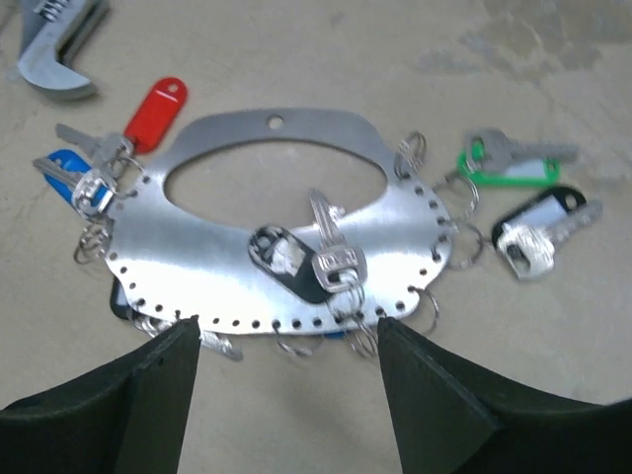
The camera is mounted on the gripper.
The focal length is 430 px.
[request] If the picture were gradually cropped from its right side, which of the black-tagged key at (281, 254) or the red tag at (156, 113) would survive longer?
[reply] The red tag
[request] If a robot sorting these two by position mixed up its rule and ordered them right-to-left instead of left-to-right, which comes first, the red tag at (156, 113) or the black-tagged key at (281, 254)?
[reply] The black-tagged key
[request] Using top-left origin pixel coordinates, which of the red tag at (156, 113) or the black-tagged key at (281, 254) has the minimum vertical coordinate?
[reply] The red tag
